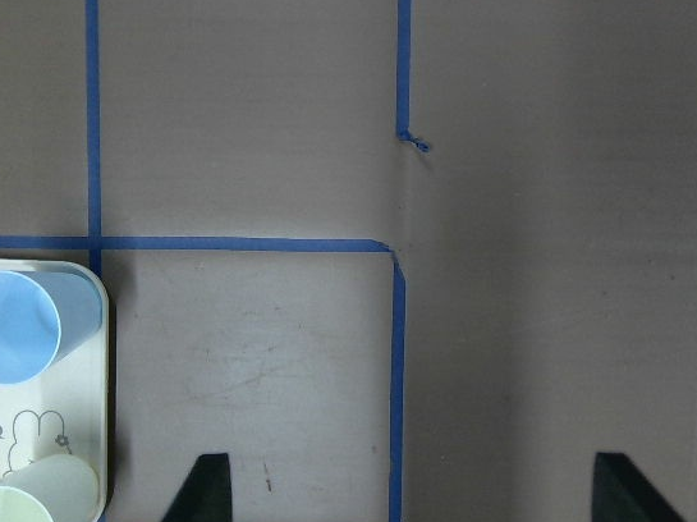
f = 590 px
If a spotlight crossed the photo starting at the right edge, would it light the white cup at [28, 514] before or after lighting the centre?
after
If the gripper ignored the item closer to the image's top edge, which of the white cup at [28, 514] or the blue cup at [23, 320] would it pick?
the white cup
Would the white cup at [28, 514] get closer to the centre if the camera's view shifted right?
no
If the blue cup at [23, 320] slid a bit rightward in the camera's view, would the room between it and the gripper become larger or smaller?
smaller
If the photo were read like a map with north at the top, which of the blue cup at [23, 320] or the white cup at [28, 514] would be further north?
the blue cup
